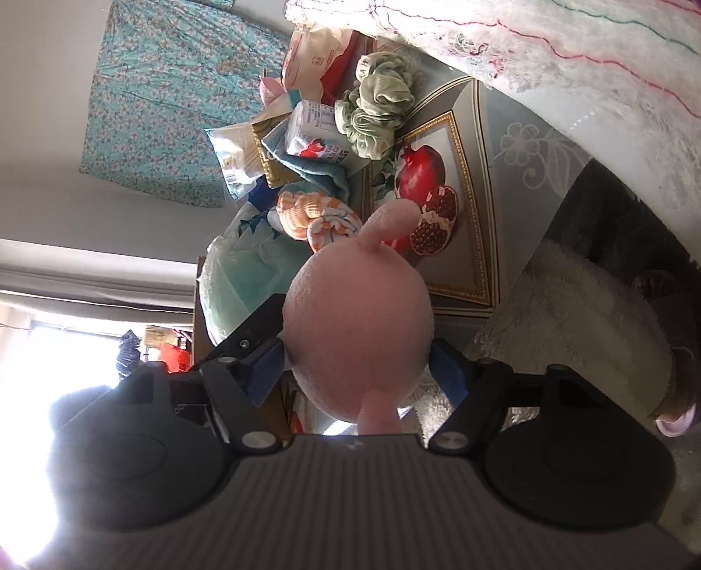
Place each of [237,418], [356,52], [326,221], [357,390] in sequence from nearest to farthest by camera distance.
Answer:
[237,418] → [357,390] → [326,221] → [356,52]

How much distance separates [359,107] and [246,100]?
73.68 inches

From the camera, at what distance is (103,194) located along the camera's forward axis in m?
1.759

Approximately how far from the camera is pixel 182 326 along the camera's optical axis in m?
1.888

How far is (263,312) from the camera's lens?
0.180 meters

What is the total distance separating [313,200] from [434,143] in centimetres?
10.2

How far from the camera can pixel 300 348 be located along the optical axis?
120mm

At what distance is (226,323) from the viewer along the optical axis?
0.310 m

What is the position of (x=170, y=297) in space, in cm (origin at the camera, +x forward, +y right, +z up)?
(179.0, -113.6, -17.8)

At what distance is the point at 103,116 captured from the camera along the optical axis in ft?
4.791

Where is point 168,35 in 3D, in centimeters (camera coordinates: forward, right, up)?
(122.4, -100.8, 126.2)

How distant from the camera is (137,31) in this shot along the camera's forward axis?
1.125m

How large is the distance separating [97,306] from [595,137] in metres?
2.294

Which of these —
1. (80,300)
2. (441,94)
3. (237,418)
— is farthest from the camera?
(80,300)

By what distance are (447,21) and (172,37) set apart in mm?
1910

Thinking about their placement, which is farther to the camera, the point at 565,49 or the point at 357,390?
the point at 357,390

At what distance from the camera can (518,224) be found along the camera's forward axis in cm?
12.6

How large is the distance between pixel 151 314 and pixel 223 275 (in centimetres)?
184.9

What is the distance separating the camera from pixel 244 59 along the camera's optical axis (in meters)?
1.525

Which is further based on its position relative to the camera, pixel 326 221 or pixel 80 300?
pixel 80 300

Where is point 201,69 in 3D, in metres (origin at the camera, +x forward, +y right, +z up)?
(1.492, -0.889, 1.152)

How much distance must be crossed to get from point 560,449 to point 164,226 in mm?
2242
